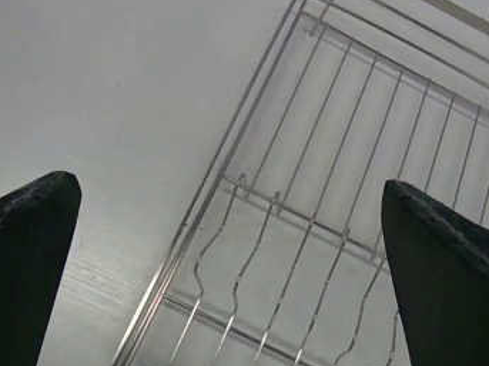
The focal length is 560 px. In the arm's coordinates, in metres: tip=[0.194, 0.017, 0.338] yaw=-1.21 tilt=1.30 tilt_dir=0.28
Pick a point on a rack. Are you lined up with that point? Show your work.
Rack: at (264, 352)
Going straight down, the gripper lands at: (135, 305)
Error right in the image ≈ 0.106 m
Error up in the image ≈ -0.034 m
Image right, in the arm's axes = (cos(yaw), sin(yaw)) = (cos(-1.21), sin(-1.21)) = (0.353, -0.936)
Image up, in the arm's axes = (-sin(yaw), cos(yaw)) = (0.936, 0.353)
Move = error right × image right + error up × image up = 0.106 × (0.353, -0.936) + (-0.034) × (0.936, 0.353) = (0.006, -0.111) m
Goal = tip + move = (0.194, 0.017) + (0.006, -0.111) = (0.200, -0.094) m
Distance to move = √(0.006² + (-0.111)²) = 0.111 m
Lined up (within 0.02 m)? 0.111 ≥ 0.02, so no
